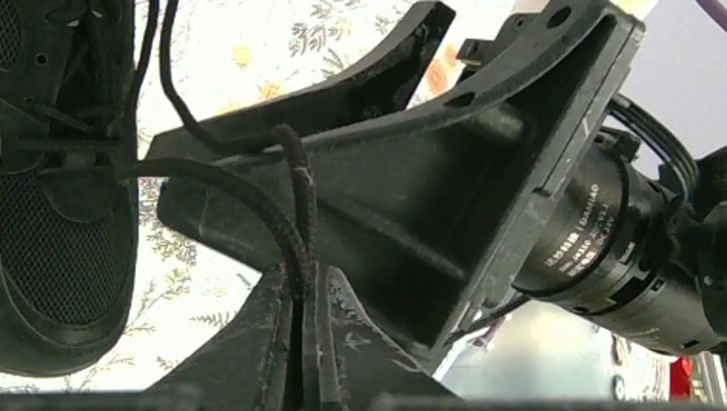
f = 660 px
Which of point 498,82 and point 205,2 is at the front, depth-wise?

point 498,82

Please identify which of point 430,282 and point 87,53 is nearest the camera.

point 430,282

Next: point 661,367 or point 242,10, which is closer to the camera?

point 242,10

